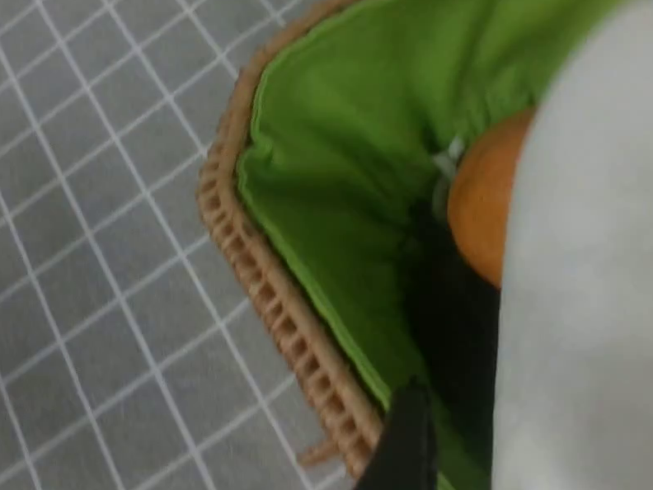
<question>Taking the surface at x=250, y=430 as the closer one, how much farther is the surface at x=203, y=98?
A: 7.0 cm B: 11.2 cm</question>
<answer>B</answer>
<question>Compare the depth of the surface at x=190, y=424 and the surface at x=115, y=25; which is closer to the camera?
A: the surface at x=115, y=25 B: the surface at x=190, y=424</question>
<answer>B</answer>
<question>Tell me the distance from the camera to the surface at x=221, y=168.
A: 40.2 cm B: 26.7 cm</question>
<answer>B</answer>
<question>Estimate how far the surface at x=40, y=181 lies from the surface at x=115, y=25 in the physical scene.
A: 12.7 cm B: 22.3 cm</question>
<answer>A</answer>
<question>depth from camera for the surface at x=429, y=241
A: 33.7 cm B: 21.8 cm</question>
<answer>A</answer>
